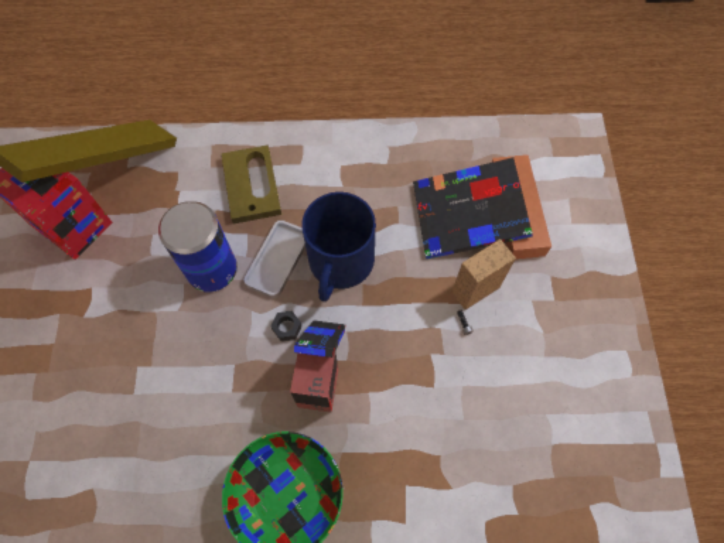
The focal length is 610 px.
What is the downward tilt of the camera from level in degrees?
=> 67 deg
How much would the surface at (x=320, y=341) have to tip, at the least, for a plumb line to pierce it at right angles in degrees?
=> 58 deg
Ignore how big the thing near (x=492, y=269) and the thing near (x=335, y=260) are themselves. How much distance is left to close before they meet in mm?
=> 105 millimeters
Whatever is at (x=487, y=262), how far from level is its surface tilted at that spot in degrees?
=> 0 deg
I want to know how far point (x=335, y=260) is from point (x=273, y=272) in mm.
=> 120 millimeters
